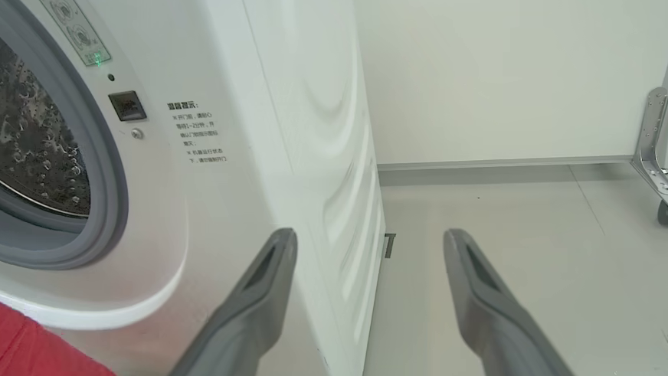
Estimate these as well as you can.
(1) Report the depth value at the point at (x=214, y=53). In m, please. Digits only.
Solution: 0.254
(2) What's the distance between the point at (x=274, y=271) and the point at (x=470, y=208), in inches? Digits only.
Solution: 36.2
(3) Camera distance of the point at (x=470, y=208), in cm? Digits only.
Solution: 93.9
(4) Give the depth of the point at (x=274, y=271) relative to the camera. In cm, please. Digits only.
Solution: 9.2
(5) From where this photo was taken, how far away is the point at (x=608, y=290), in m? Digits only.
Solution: 0.640
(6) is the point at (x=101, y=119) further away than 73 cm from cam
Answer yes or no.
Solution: No.
